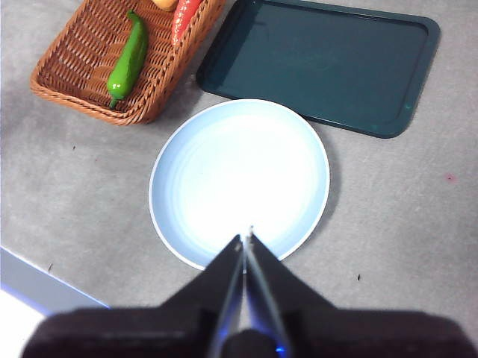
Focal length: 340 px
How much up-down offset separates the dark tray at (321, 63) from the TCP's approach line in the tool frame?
up by 54 mm
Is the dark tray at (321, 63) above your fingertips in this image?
yes
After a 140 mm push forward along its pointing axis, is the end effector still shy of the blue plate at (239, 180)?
yes
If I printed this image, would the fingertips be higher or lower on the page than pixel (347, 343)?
higher
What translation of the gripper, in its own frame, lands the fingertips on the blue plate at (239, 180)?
left by 7 mm, down by 69 mm and forward by 253 mm
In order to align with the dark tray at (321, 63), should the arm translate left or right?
right
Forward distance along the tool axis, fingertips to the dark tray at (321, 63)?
330 mm
